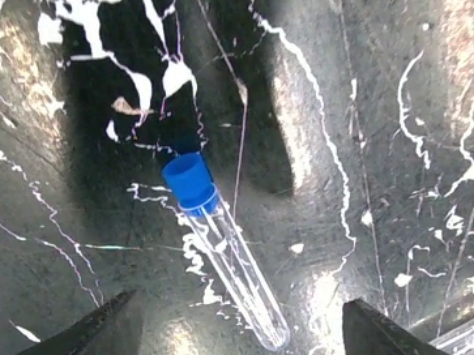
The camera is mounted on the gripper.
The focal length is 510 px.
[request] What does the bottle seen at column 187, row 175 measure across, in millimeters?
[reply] 14
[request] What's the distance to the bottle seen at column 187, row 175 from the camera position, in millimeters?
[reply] 147
